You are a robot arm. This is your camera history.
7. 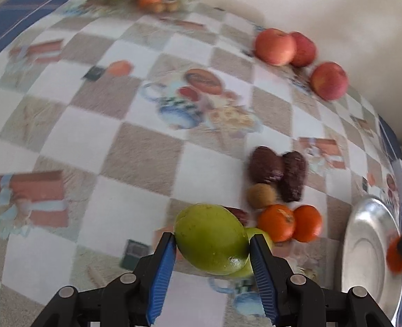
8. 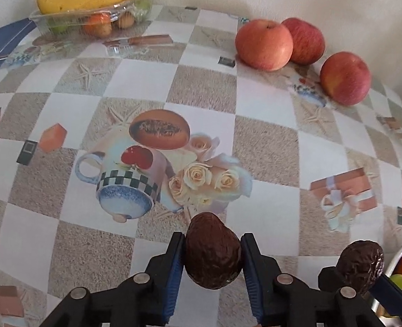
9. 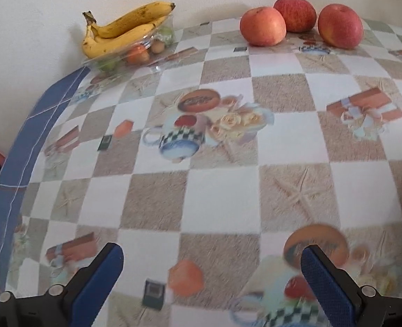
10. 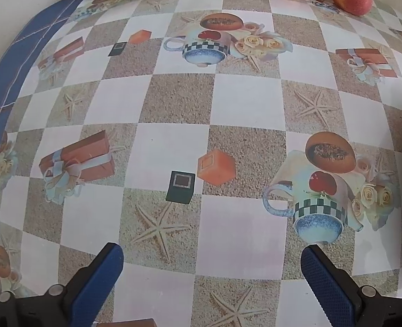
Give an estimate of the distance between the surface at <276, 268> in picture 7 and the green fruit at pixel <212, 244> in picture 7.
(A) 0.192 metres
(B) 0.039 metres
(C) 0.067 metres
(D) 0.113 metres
B

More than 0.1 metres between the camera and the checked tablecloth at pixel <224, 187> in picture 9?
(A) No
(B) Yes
B

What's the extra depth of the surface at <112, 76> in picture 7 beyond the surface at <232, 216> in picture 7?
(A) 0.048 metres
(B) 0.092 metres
B

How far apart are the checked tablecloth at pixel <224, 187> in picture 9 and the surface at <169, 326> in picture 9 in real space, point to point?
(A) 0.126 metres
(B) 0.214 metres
A

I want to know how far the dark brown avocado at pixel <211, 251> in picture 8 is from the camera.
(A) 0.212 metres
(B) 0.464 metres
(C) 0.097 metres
C

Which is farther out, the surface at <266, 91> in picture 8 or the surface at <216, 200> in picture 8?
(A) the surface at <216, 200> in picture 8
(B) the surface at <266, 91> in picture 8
B

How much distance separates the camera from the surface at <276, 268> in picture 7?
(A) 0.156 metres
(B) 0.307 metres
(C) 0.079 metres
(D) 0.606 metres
C

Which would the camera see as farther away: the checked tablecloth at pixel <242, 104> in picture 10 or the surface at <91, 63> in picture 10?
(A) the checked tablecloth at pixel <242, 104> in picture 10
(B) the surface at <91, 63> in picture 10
B

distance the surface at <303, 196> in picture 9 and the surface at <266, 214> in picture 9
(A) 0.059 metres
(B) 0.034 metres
B

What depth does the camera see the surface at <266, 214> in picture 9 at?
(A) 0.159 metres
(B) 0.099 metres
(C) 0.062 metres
A

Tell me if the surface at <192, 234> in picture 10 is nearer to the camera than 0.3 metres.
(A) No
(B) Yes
B

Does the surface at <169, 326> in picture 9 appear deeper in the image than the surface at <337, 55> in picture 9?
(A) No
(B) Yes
A

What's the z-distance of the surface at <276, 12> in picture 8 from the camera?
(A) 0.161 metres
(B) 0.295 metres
B

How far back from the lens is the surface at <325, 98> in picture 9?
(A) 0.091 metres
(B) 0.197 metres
B

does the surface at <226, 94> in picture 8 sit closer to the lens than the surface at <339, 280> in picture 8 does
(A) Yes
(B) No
B

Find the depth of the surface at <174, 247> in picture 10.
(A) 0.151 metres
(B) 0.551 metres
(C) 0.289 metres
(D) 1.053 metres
A

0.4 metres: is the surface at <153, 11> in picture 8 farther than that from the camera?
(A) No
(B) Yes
A

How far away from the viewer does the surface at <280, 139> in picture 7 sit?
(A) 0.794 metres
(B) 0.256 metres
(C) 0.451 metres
B

